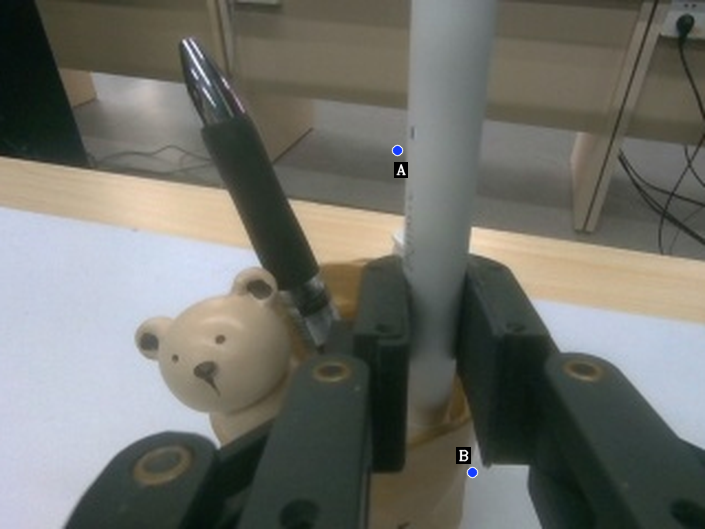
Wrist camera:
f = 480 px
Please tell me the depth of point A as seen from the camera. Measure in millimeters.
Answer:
1934
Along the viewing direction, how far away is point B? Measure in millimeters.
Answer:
181
